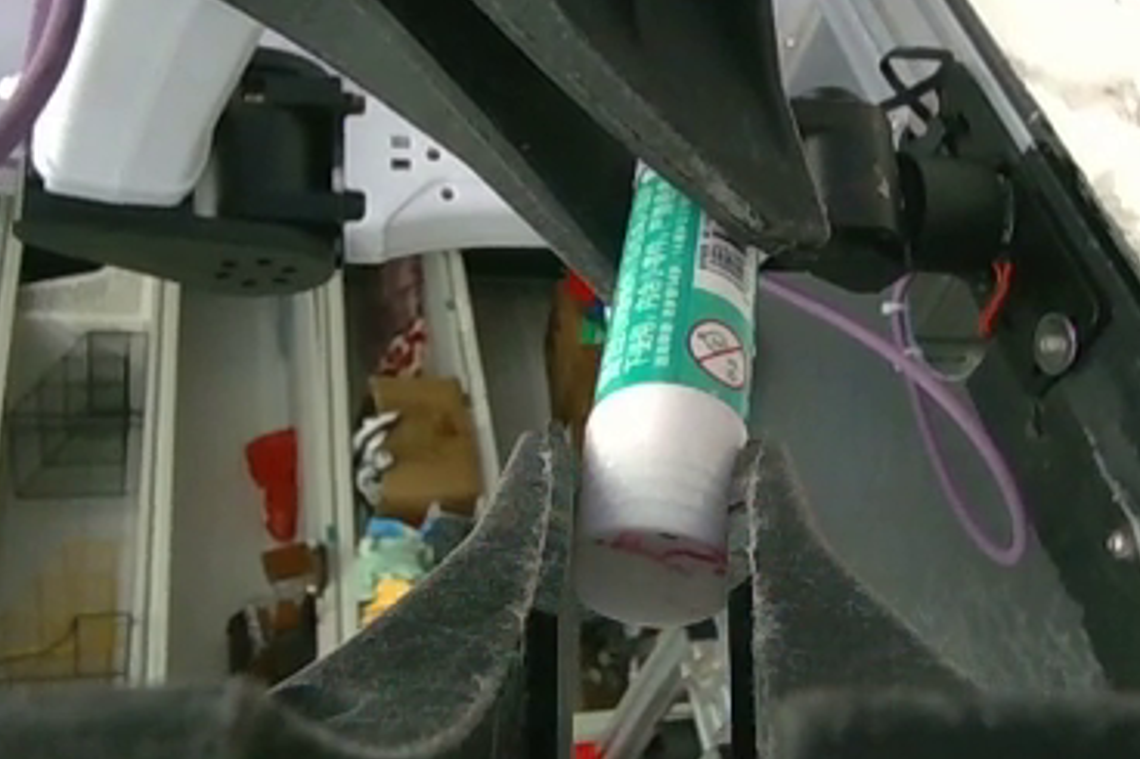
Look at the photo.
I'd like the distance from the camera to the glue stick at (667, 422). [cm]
Approximately 14.0 centimetres.
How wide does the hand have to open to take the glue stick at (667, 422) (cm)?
Approximately 1.8 centimetres.
